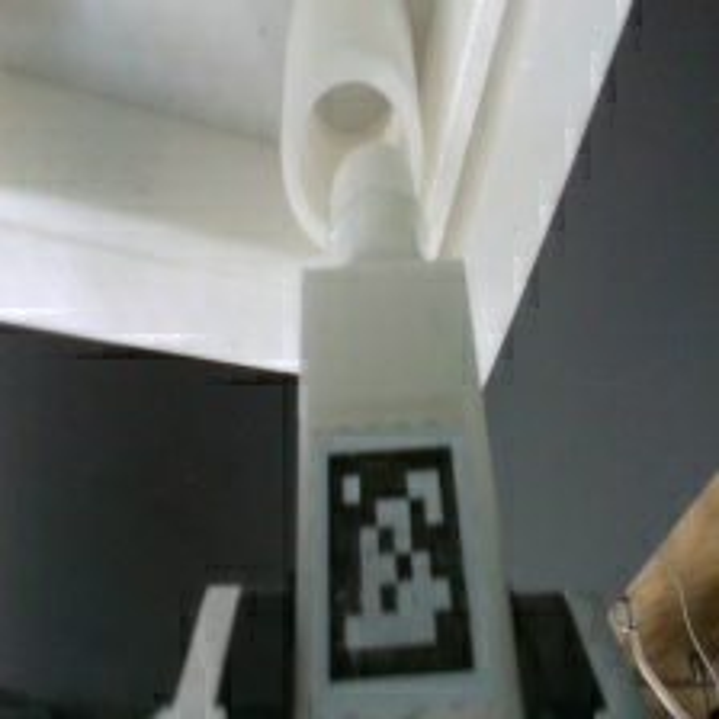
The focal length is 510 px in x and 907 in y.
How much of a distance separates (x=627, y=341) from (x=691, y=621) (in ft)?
8.134

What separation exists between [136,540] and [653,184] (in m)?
0.230

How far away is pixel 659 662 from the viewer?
7.871 ft

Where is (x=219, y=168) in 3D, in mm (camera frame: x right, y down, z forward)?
(-38, -27, 133)

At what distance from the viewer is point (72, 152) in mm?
122

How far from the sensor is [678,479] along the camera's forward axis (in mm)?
245

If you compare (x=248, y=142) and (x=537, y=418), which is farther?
(x=537, y=418)

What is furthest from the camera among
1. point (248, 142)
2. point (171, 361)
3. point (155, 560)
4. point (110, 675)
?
point (110, 675)

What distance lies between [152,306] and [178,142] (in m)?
0.025

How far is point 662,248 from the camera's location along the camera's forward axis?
6.96 inches

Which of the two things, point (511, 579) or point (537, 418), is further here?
point (511, 579)

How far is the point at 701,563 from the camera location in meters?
1.967

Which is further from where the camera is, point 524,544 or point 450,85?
point 524,544

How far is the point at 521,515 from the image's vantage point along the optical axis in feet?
0.823

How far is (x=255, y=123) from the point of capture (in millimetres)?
140

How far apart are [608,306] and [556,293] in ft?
0.070

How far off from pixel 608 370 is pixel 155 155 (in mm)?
172

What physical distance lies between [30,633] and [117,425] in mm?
135

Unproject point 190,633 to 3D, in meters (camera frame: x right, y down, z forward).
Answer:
(-0.099, 0.090, 0.290)

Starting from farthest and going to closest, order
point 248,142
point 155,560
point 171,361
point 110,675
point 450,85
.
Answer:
point 110,675 > point 155,560 > point 171,361 > point 248,142 > point 450,85

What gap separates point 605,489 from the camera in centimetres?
24.4

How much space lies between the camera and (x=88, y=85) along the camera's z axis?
0.434 ft

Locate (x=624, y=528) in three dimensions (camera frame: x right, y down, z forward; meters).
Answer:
(0.134, 0.051, 0.263)
